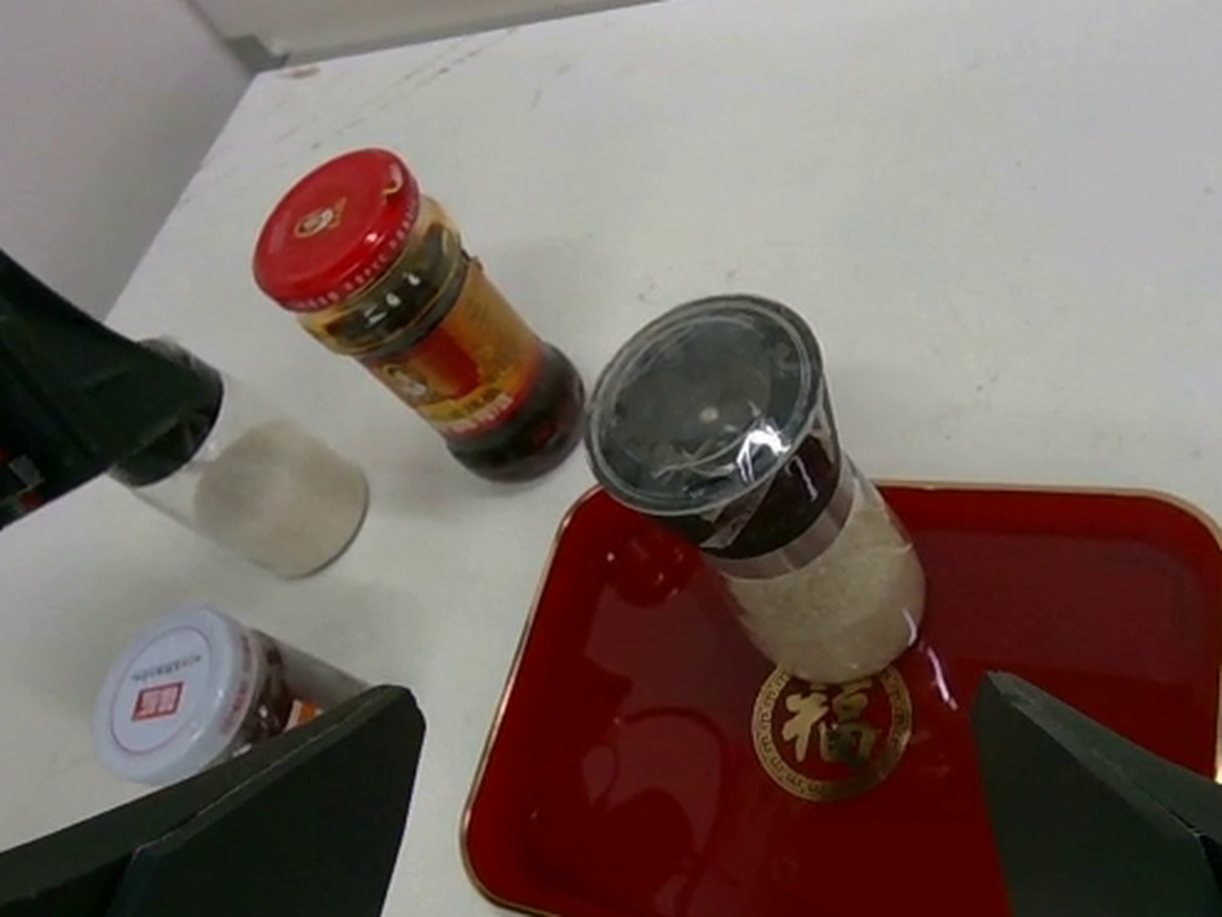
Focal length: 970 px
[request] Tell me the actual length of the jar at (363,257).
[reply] about 5.6 in
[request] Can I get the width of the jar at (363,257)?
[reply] about 2.2 in
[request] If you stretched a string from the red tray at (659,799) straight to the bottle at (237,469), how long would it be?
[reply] about 8.9 in
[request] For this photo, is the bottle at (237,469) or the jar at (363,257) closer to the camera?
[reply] the jar
